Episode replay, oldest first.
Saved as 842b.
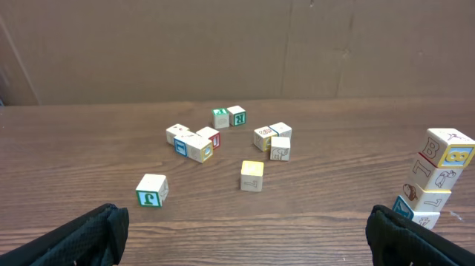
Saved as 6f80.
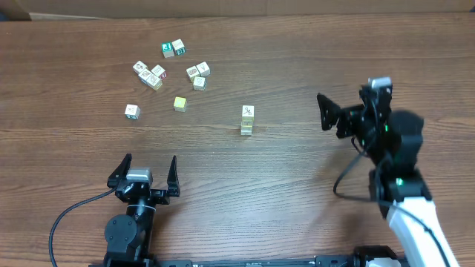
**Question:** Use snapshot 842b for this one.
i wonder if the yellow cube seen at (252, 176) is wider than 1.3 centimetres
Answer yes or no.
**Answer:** yes

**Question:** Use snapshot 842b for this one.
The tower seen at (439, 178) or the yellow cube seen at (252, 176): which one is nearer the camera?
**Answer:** tower

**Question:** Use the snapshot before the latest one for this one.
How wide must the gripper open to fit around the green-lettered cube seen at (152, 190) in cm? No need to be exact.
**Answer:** 4

